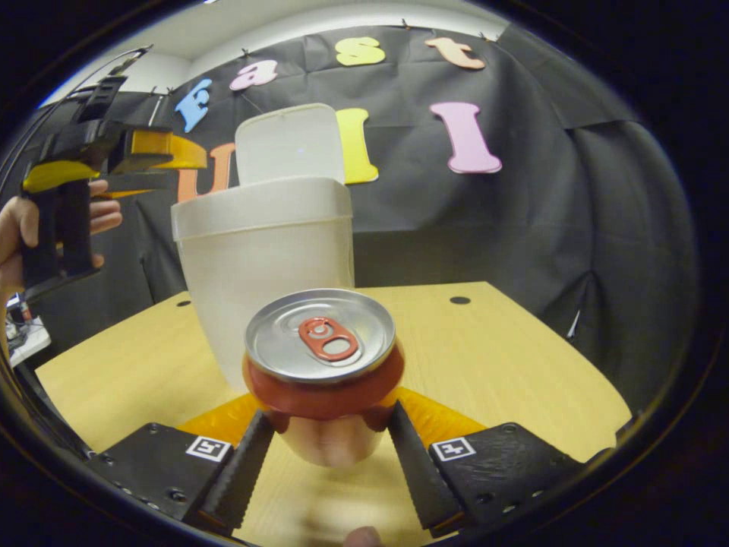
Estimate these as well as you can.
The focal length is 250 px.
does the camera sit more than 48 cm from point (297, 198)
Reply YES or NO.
NO
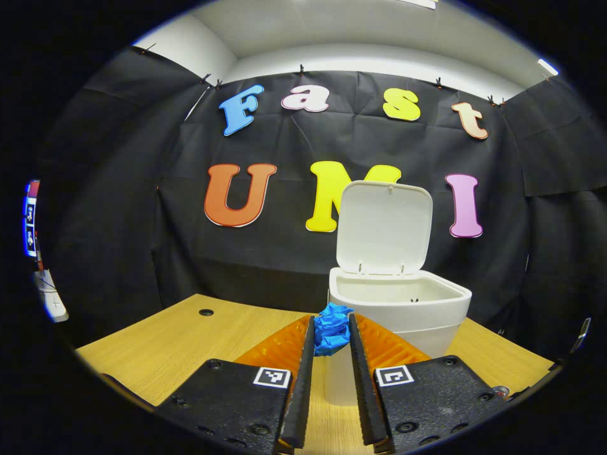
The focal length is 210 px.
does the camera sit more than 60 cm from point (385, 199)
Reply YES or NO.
NO
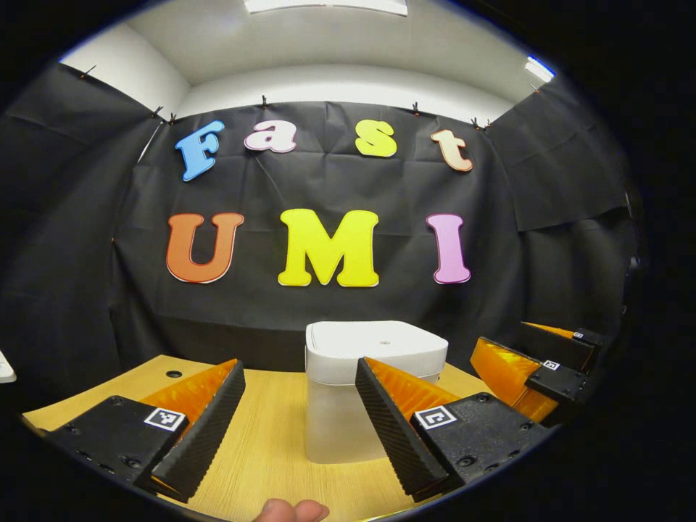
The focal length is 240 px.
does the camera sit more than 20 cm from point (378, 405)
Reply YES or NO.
NO
